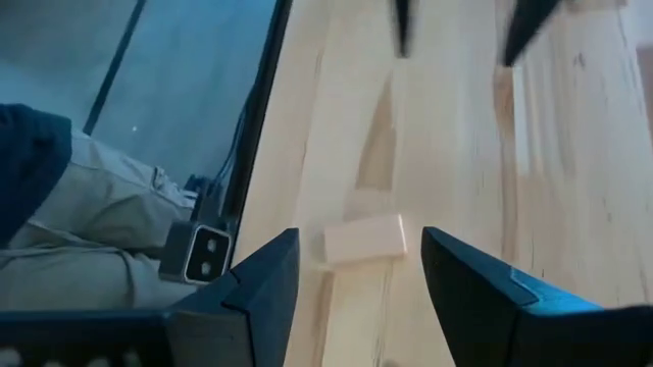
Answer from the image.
What depth does the camera see the spot at x=538, y=151 at?
[A] 25.4 centimeters
[B] 82.4 centimeters
[C] 37.6 centimeters
[D] 55.6 centimeters
=> [A] 25.4 centimeters
Checking: how far is the spot at x=538, y=151 from the spot at x=327, y=25?
[A] 5.5 centimeters
[B] 51.3 centimeters
[C] 11.5 centimeters
[D] 24.3 centimeters
=> [D] 24.3 centimeters
I need the actual distance from the spot at x=634, y=91 to the spot at x=470, y=40, not the on-screen one.
[A] 3.0 centimeters
[B] 6.2 centimeters
[C] 1.4 centimeters
[D] 13.1 centimeters
=> [D] 13.1 centimeters
what depth is the spot at x=634, y=91 at
[A] 12.7 centimeters
[B] 49.1 centimeters
[C] 25.0 centimeters
=> [C] 25.0 centimeters
What is the distance between the camera and the spot at x=215, y=319?
[A] 4.7 centimeters
[B] 0.8 centimeters
[C] 2.6 centimeters
[D] 1.5 centimeters
=> [A] 4.7 centimeters
Depth to the spot at x=97, y=92, please.
[A] 119.6 centimeters
[B] 172.9 centimeters
=> [B] 172.9 centimeters
